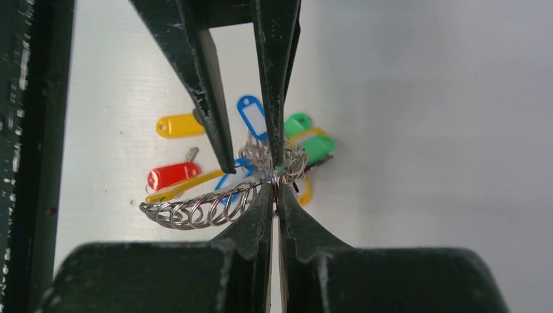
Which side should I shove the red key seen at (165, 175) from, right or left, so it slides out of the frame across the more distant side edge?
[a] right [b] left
[b] left
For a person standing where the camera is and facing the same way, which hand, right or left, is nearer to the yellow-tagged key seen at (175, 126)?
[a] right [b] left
[b] left
